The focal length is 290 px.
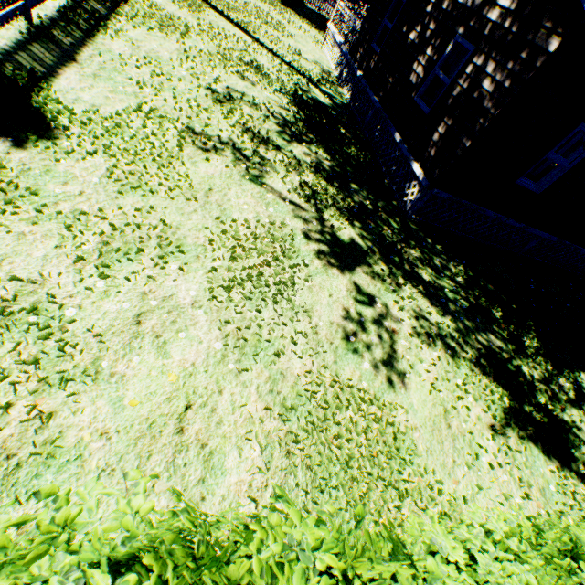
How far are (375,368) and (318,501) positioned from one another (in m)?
2.08

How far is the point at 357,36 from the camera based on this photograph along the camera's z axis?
1280cm

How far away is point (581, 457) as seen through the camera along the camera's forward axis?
5473 millimetres

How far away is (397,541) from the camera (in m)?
1.36

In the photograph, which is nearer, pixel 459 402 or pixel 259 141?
pixel 459 402

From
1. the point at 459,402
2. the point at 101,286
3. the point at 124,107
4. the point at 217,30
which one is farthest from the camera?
the point at 217,30

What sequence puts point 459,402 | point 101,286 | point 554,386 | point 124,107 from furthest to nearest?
1. point 554,386
2. point 124,107
3. point 459,402
4. point 101,286

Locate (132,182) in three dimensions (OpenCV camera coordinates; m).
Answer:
(-2.63, -1.81, 4.80)

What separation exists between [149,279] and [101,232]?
94cm

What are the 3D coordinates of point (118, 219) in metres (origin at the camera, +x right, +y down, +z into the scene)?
(-2.56, -1.07, 4.31)

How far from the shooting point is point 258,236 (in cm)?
537

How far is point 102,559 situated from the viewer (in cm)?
96

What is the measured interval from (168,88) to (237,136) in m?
2.10

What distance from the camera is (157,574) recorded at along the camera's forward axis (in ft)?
3.21

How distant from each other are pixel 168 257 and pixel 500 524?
14.9 feet

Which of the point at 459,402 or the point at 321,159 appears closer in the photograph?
the point at 459,402

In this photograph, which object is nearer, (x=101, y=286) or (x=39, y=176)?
(x=101, y=286)

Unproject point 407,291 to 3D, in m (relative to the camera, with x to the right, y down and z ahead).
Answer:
(2.46, -0.03, 6.29)

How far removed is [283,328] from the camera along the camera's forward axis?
441cm

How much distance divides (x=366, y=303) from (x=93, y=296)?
169 inches

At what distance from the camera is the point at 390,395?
14.8 ft

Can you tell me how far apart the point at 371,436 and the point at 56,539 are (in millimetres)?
3661

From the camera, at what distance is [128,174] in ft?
16.2
